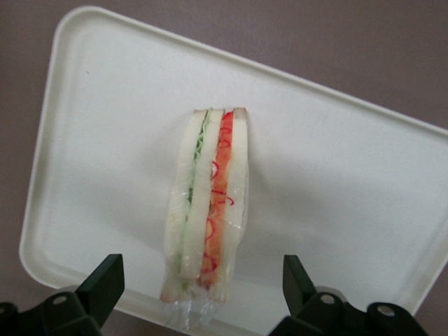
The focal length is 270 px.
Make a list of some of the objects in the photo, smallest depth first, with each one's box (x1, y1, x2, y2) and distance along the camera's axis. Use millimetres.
wrapped sandwich: [160, 108, 248, 328]; 170 mm
white tray: [20, 7, 448, 336]; 240 mm

